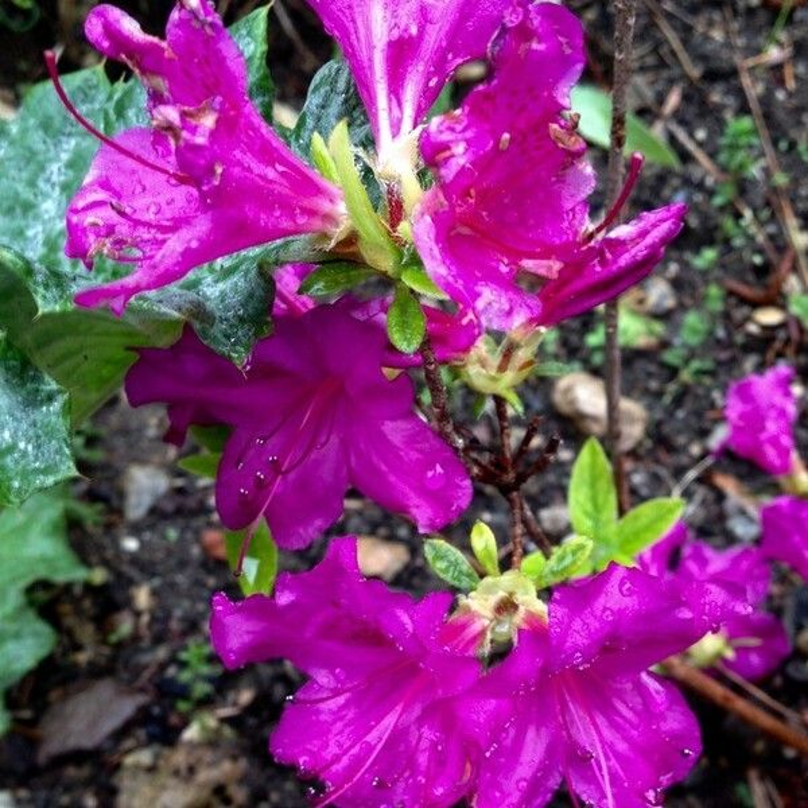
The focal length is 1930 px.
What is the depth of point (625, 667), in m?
0.320
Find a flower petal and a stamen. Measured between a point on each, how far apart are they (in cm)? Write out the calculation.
Flower petal: at (629, 620), depth ~ 30.8 cm
Stamen: at (96, 131), depth ~ 29.3 cm
Offset across the image ~ 11.2 cm
Depth offset = 30.8 - 29.3 = 1.5 cm
Distance = sqrt(offset across the image**2 + depth offset**2) = sqrt(11.2**2 + 1.5**2) = 11.3 cm
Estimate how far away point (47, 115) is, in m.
0.397
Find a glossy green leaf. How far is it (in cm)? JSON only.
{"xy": [361, 205], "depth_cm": 28.7}
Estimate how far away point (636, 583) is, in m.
0.308
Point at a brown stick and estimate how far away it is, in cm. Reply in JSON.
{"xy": [441, 400], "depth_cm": 32.1}
